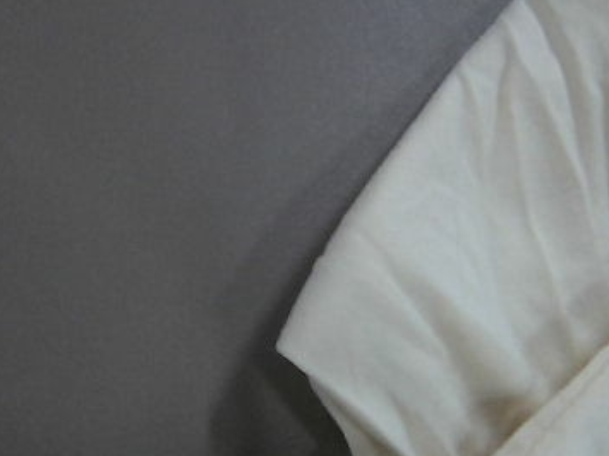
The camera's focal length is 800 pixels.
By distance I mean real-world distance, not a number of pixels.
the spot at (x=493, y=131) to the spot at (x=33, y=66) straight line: 103 mm.
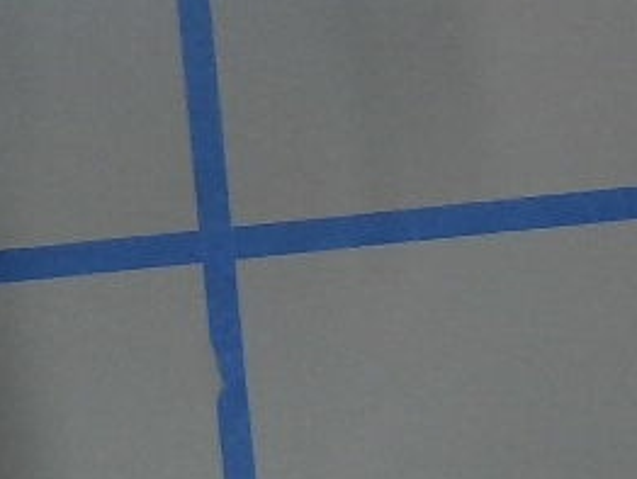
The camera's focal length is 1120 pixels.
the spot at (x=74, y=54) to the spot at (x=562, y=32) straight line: 146 mm.
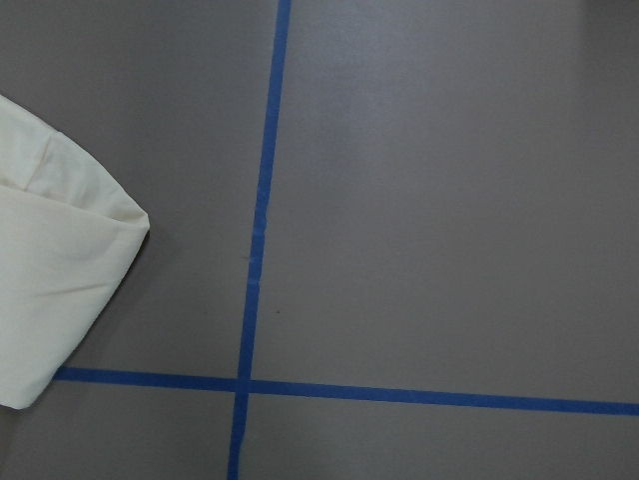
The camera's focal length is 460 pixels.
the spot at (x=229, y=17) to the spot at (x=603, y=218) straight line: 342 mm.
